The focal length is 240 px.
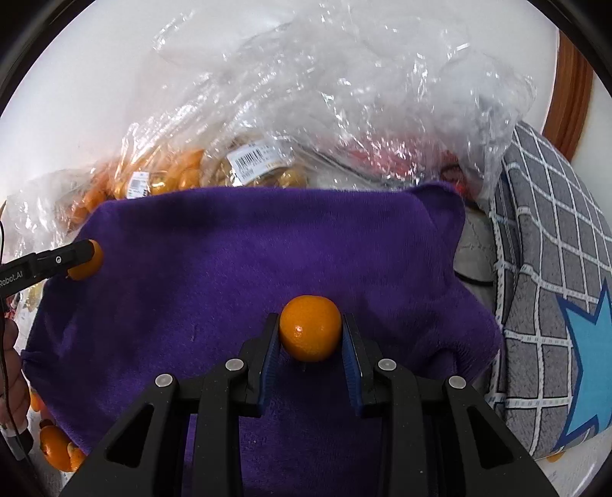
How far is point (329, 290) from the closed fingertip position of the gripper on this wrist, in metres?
0.03

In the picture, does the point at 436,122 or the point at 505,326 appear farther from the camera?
the point at 436,122

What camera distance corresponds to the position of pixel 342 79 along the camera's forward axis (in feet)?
0.55

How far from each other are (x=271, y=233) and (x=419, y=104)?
0.15 metres

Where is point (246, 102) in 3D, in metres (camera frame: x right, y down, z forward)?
(-0.065, -0.162, 0.198)

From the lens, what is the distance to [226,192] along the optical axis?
0.542 ft

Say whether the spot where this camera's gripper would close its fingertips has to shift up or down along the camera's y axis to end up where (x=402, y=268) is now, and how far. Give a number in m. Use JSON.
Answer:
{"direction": "up", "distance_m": 0.031}

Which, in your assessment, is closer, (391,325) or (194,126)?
(391,325)

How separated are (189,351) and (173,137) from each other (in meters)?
0.24

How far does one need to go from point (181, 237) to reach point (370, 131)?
18.5 centimetres

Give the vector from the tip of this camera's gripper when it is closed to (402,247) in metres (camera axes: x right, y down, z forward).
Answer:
(0.056, -0.044, 0.010)

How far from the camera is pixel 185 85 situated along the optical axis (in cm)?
19.5

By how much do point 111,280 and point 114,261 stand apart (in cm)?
2.4

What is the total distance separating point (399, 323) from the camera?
11.3cm

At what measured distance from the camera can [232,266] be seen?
0.16 metres

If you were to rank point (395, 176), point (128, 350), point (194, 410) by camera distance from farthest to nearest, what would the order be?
point (395, 176) → point (128, 350) → point (194, 410)

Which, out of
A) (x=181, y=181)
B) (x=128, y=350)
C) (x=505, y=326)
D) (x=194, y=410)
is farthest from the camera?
(x=181, y=181)

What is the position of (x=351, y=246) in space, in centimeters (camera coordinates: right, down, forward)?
(2.8, -0.9, 15.5)

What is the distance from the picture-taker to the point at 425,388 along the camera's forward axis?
6.7 cm

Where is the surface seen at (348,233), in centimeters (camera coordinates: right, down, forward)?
(2.6, -1.8, 15.7)

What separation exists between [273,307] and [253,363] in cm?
6.3

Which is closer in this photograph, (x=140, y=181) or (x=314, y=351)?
(x=314, y=351)

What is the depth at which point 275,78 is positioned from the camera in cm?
18.2

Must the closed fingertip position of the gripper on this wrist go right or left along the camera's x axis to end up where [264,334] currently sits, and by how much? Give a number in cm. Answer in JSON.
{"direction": "left", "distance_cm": 2.1}

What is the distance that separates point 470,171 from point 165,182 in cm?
28.5

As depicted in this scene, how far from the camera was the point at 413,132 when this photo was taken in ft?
0.50

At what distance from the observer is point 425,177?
162 mm
